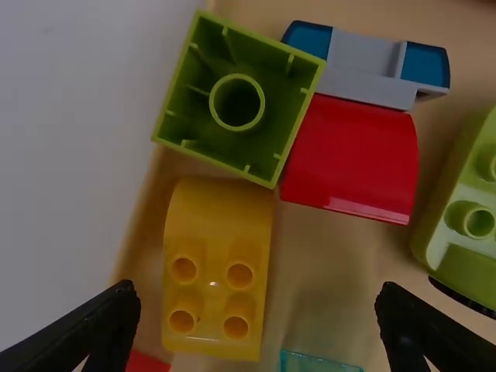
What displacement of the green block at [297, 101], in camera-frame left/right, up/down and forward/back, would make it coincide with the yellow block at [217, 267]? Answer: Left 0.8 inches, down 1.8 inches, forward 0.8 inches.
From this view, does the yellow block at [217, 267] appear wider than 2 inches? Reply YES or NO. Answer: NO.
